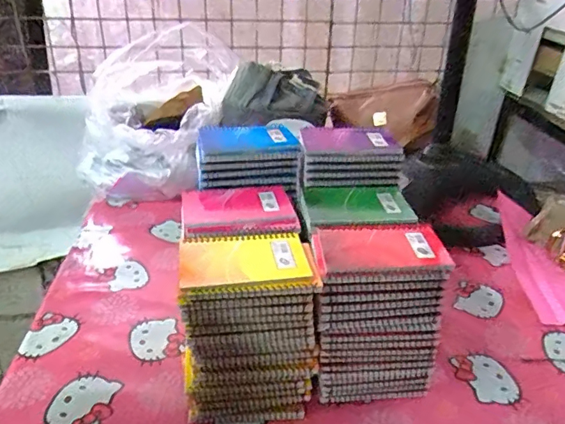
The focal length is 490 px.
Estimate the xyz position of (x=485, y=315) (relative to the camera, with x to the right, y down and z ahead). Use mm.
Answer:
(306, 157, 743)

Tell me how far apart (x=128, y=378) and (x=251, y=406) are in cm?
16.6

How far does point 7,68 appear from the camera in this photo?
3.362 ft

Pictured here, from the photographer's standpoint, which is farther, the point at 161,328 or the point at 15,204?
the point at 15,204

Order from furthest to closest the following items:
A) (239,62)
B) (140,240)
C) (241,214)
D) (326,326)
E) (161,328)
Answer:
1. (239,62)
2. (140,240)
3. (161,328)
4. (241,214)
5. (326,326)

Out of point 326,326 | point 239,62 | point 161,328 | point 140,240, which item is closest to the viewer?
point 326,326

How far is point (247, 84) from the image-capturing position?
3.351 ft

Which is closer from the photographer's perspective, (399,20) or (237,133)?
(237,133)

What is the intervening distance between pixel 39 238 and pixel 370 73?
87.1 centimetres

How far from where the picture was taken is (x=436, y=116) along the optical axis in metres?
0.996

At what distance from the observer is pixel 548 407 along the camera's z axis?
592 millimetres

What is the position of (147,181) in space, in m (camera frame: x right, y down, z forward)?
(-0.261, -0.058, 0.936)

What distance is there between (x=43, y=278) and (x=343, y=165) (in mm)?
941

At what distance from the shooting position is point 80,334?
66.5 cm

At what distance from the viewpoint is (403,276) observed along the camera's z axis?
0.499 metres

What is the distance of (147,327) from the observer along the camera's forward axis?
2.223 ft

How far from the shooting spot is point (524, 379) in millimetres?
630

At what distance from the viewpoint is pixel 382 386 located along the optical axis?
0.575 m

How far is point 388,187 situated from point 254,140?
0.634 feet

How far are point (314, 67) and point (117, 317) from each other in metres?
0.713

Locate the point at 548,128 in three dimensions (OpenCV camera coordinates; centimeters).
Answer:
(55.2, -17.3, 102.6)

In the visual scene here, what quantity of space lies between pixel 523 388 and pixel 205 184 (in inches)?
18.73

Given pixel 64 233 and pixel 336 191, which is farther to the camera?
pixel 64 233
